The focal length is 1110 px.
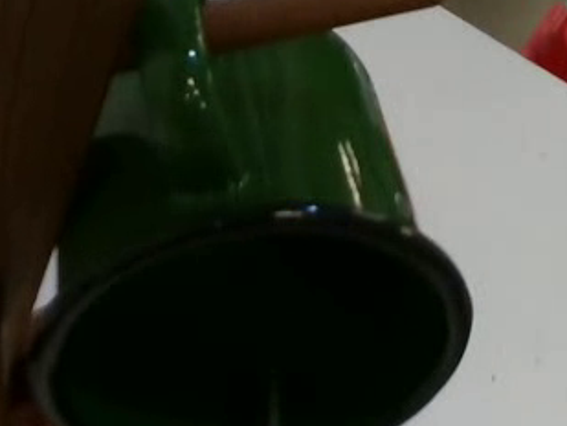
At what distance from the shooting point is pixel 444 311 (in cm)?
22.6

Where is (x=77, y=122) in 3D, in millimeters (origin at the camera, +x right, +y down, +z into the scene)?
(-38, -17, 206)

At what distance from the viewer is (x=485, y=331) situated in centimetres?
56.1

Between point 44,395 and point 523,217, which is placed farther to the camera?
point 523,217

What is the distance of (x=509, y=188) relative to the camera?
2.069ft

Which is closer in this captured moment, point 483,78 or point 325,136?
point 325,136

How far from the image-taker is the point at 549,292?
0.592 meters

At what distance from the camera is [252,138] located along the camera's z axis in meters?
0.208

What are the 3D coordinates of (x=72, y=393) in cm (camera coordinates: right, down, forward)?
(-4.5, 3.9, 23.9)

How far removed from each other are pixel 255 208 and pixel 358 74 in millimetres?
55

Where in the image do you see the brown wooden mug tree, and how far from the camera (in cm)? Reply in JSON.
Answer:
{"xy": [22, 160], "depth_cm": 21.3}

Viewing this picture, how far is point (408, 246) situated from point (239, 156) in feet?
0.119

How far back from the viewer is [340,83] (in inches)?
9.06

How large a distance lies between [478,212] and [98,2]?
44.9cm

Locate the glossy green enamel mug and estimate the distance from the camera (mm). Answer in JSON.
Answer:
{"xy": [261, 289], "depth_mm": 267}

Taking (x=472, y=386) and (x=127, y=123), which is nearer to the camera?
(x=127, y=123)

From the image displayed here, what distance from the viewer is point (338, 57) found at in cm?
23.7

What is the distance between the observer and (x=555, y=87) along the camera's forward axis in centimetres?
70.1

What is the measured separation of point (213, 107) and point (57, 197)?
4.2 cm
